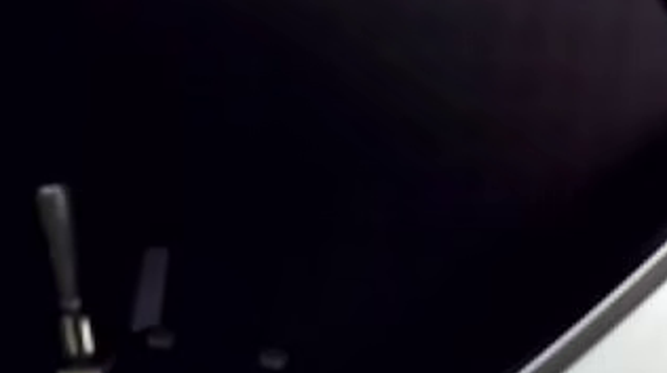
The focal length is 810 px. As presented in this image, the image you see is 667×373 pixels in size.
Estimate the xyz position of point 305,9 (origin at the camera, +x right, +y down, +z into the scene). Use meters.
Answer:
(-0.005, -0.036, 0.164)

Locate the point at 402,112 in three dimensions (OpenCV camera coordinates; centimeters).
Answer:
(1.5, -1.6, 17.6)

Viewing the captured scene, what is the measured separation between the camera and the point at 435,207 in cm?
18.5

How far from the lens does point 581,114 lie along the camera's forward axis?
0.184 m

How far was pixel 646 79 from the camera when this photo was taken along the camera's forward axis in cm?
18.4

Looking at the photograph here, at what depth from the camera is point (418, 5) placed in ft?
0.551

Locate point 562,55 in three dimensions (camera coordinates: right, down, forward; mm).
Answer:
(53, -30, 178)

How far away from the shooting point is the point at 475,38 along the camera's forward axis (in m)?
0.173

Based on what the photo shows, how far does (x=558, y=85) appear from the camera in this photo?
18.1 centimetres

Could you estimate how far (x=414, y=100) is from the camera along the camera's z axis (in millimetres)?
176

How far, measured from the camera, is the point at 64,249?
0.164 m

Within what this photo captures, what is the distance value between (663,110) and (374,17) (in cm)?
7.7

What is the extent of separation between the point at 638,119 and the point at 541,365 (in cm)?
7.5

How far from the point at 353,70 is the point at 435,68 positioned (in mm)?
18

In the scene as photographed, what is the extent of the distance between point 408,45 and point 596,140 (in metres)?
0.053

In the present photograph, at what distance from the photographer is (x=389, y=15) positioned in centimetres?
16.8

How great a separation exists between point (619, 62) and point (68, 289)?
0.445ft

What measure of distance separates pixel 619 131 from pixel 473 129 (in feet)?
0.127
